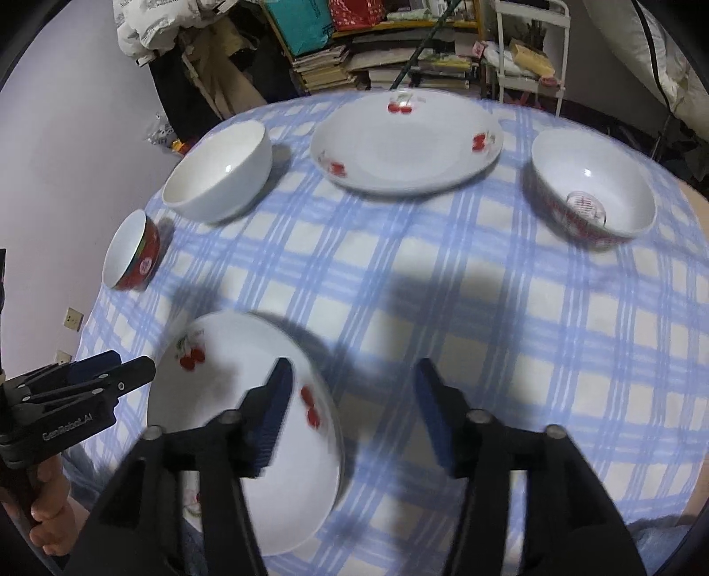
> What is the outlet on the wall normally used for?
It is normally used for plugging in electrical devices.
> Please tell me the depth of the checked tablecloth at (x=488, y=332) as seen from the camera. [cm]
15.8
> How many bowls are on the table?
There are three bowls on the table.
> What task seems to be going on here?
Arranging or clearing dishes
